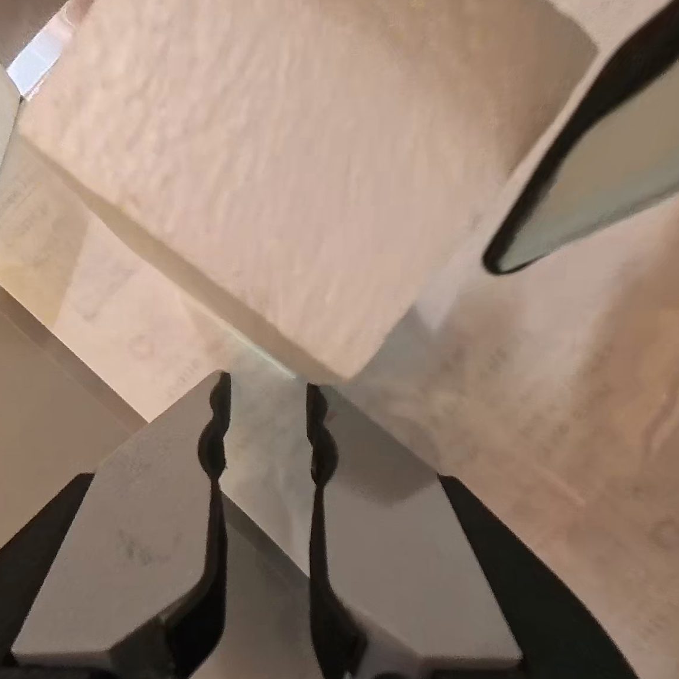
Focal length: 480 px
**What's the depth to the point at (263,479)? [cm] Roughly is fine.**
15cm.

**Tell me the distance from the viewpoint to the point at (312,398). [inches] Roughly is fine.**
5in.

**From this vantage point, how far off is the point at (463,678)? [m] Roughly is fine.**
0.06m.

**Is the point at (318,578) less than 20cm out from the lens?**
Yes.

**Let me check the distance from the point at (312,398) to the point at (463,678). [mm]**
75mm.

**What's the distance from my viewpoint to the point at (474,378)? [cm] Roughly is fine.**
16cm.

